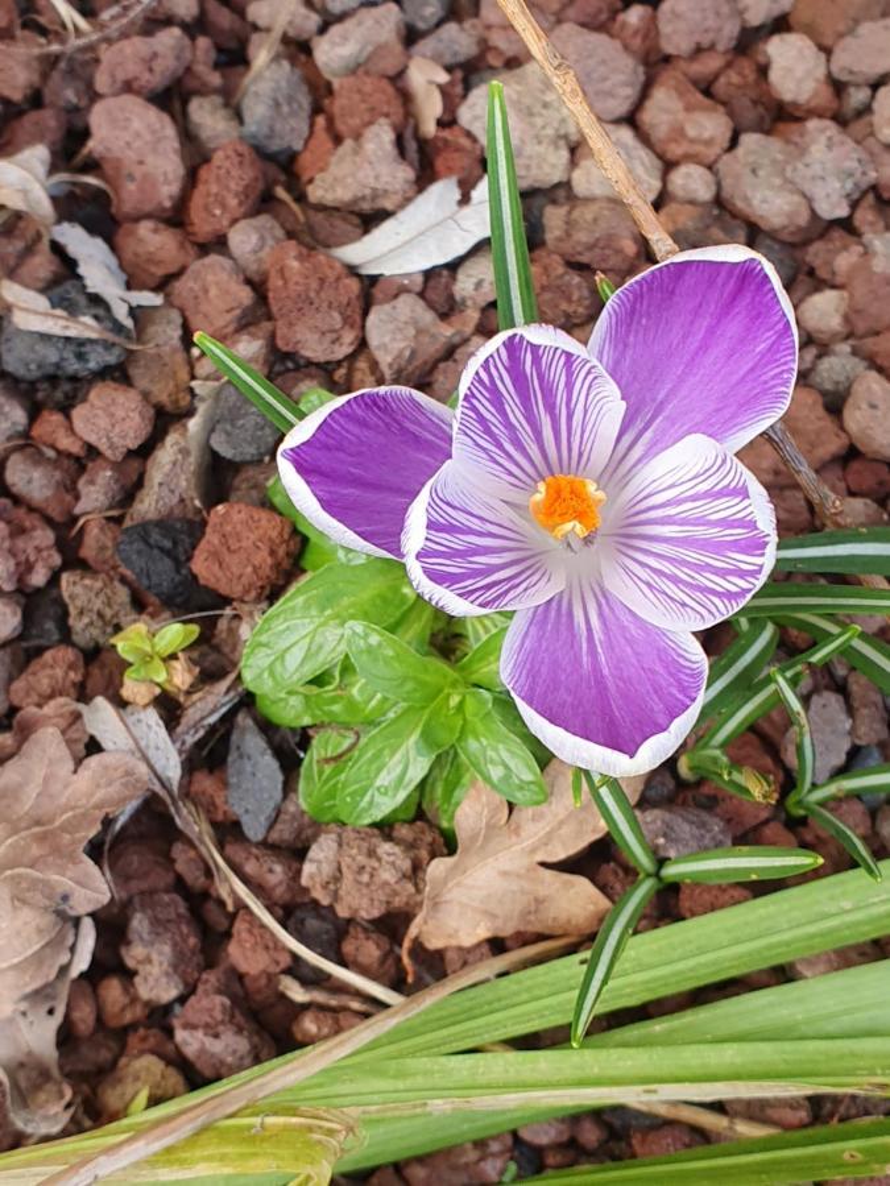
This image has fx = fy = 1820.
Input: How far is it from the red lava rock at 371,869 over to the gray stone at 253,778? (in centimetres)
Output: approximately 2.6 cm
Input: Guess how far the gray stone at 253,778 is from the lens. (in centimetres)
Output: approximately 32.0 cm
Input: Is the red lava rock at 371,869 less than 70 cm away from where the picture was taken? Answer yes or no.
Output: yes
